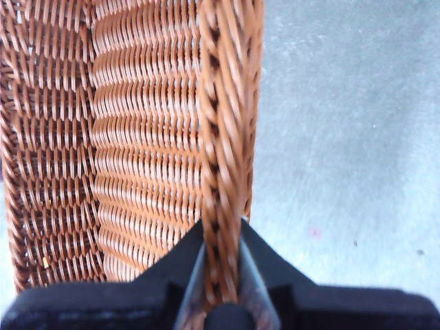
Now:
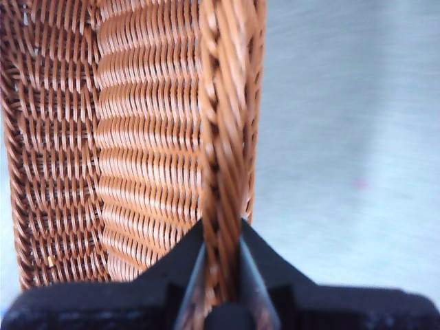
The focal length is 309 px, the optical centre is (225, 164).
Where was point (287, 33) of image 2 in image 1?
hidden
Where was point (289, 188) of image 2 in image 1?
hidden
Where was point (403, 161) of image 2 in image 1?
[355, 210]
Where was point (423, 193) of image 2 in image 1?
[378, 241]
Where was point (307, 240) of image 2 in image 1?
hidden
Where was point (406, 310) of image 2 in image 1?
on the gripper
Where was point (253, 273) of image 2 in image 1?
on the gripper
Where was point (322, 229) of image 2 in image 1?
hidden
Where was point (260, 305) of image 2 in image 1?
on the gripper
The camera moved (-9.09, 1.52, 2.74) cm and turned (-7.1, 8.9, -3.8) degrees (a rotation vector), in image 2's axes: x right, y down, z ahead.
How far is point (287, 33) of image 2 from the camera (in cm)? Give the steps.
In image 1: hidden, so can't triangulate
Estimated depth ≈ 30.5 cm
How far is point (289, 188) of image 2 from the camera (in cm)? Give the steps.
In image 1: hidden, so can't triangulate
Estimated depth ≈ 31.6 cm
